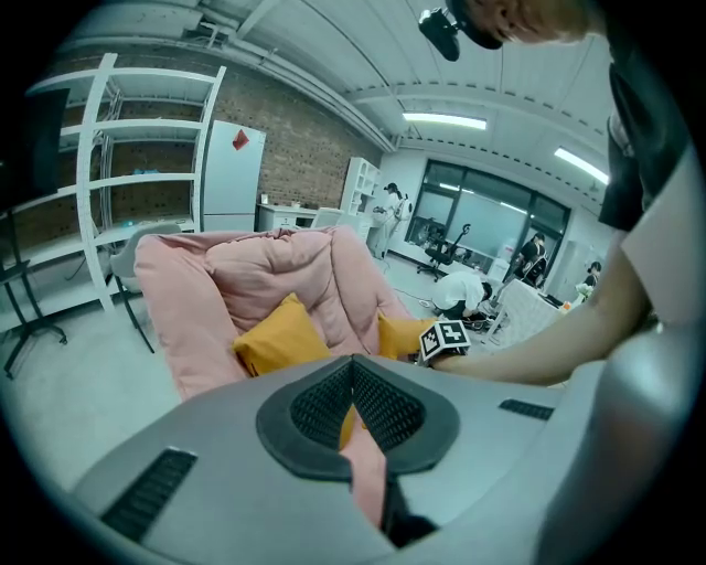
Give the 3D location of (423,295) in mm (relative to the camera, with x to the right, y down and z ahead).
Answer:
(1046, 283, 2240)

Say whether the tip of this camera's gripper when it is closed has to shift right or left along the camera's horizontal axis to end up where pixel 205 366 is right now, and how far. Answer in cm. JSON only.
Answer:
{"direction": "left", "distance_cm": 19.3}

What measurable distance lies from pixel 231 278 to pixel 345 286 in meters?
0.372

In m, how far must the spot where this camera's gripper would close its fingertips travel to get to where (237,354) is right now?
0.222

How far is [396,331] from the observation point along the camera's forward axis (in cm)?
49.1

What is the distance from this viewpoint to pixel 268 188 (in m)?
2.024

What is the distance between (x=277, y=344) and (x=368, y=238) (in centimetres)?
370.0

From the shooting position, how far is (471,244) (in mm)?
3224

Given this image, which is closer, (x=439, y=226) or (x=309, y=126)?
(x=309, y=126)

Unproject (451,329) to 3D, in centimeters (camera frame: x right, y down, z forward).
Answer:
(21.3, 11.3, 30.6)

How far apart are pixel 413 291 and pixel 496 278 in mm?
2017

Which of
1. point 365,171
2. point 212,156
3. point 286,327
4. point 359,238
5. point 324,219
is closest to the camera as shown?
point 286,327

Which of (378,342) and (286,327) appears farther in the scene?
(378,342)

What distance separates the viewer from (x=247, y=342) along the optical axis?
0.726ft

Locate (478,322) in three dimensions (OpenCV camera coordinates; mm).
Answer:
(1557, 576, 1678)

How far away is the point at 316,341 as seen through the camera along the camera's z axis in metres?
0.324

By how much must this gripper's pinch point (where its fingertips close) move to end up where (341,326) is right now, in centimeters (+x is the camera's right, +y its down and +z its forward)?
(-3.5, 11.6, 42.8)

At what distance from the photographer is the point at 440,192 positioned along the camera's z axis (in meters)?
3.332

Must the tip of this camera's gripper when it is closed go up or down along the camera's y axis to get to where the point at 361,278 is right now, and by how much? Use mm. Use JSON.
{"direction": "up", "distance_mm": 42}

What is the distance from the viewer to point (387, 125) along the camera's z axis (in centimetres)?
273.8

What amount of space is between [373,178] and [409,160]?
3.453 ft

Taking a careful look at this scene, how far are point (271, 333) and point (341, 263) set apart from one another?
1.185ft

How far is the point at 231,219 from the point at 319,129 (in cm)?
205.4

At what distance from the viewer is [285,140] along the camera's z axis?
184.9 centimetres

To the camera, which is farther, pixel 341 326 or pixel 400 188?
pixel 400 188

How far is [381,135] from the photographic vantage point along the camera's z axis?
104.63 inches

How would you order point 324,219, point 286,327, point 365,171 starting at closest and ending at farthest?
point 286,327 < point 324,219 < point 365,171
